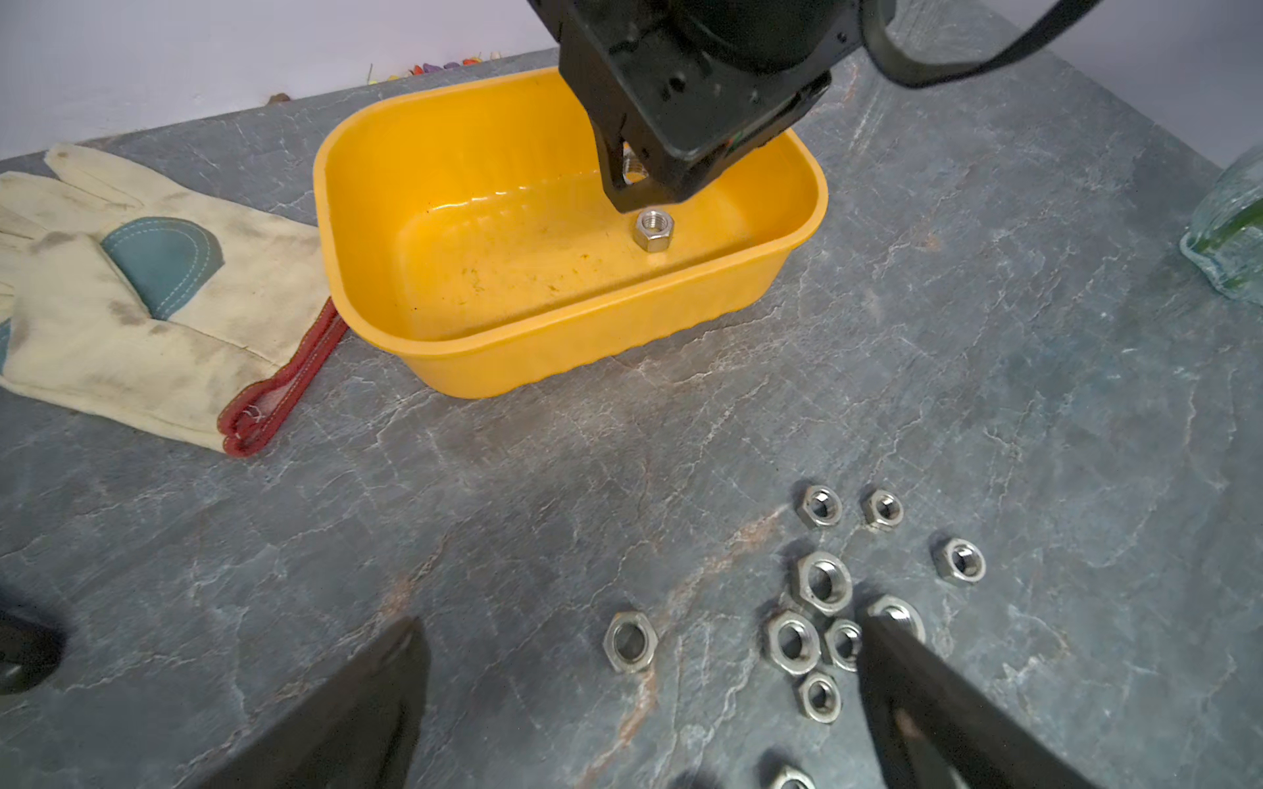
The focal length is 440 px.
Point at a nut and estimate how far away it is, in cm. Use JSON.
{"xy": [822, 582], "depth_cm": 20.9}
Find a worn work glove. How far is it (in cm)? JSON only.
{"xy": [173, 327], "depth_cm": 22.9}
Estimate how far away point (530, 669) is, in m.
0.187
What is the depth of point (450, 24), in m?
0.380
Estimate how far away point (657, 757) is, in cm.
17.6
